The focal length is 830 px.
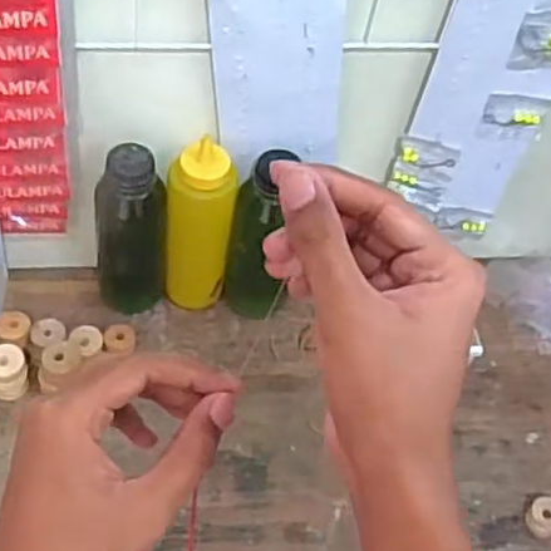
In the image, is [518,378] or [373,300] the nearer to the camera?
[373,300]

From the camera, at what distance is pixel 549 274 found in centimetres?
87.8

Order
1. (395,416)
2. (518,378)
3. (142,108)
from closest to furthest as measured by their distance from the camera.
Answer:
1. (395,416)
2. (142,108)
3. (518,378)

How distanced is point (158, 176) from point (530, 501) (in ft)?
1.379

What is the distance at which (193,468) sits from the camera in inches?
13.72

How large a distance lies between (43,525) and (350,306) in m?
0.147

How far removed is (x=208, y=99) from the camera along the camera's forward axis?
67.2 centimetres

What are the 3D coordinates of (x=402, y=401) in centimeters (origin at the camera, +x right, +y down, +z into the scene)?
(4.6, 4.6, 31.0)

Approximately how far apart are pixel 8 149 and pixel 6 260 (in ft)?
0.604

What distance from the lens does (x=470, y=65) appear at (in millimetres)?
649

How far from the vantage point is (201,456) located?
351 millimetres

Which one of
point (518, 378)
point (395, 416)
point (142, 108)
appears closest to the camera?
point (395, 416)

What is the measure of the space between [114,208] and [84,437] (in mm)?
396

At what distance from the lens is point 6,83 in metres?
0.593

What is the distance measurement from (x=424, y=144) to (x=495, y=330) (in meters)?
0.229

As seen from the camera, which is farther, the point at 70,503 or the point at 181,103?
the point at 181,103

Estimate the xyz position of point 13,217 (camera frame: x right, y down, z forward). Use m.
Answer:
(-0.238, -0.052, 0.737)

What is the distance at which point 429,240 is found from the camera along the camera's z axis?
12.91 inches

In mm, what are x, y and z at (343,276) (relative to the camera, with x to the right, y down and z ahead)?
(25, 0, 310)

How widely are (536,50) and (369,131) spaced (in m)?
0.158

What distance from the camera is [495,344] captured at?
0.842 metres

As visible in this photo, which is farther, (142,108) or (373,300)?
(142,108)

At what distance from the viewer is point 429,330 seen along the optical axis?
314mm
